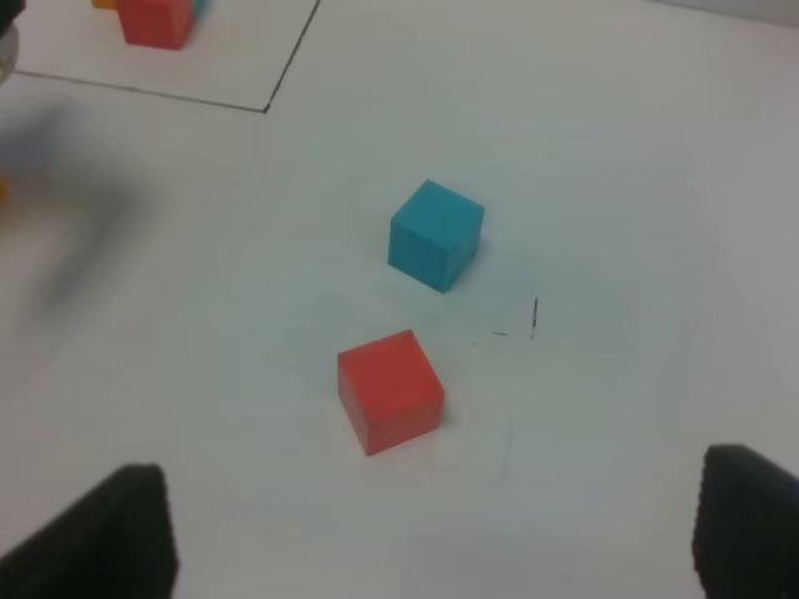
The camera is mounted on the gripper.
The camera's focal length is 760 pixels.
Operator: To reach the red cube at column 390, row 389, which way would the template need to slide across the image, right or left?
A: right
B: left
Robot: A
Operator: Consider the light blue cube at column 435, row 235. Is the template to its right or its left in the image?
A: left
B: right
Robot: A
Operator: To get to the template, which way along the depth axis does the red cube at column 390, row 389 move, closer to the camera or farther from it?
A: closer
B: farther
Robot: B
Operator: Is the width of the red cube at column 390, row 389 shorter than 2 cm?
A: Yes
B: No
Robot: B
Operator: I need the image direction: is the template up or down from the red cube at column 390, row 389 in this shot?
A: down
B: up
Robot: B
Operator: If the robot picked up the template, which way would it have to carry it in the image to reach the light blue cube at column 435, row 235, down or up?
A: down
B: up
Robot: A
